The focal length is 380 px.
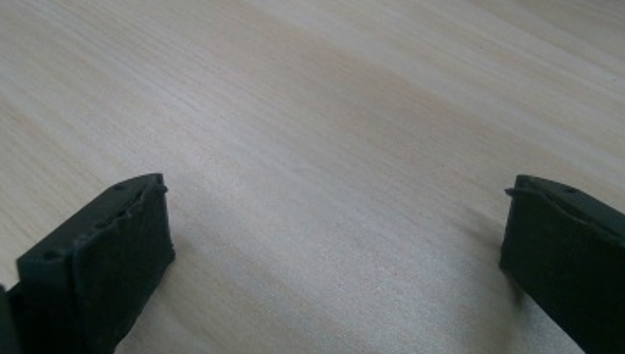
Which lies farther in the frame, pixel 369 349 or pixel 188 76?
pixel 188 76

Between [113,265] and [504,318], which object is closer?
[113,265]

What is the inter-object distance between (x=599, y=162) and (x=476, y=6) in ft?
0.235

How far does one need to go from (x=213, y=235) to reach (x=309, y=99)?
0.053 m

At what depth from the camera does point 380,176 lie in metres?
0.113

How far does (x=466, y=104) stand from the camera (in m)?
0.125

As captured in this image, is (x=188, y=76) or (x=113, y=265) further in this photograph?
(x=188, y=76)

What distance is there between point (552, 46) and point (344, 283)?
4.50 inches

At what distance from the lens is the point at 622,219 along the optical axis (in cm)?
6.5

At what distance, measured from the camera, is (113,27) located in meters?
0.136

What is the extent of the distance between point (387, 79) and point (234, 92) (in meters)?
0.051

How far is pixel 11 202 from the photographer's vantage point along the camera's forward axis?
0.347 feet

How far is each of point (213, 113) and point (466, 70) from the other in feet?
0.285

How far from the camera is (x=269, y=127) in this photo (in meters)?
0.119

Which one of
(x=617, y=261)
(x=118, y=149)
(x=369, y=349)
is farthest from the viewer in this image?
(x=118, y=149)

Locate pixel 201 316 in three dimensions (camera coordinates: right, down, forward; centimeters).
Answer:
(-2.8, 3.4, 9.4)

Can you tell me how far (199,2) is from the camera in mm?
143

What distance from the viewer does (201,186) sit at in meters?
0.110

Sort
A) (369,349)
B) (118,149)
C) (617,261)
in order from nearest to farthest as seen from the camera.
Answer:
(617,261) → (369,349) → (118,149)

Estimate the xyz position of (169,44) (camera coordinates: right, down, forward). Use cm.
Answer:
(-5.1, -4.8, 13.3)

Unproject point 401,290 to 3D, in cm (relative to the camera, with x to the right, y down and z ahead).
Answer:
(2.2, 2.9, 9.9)

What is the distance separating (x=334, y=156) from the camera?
11.5 cm

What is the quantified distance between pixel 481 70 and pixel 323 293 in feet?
0.304
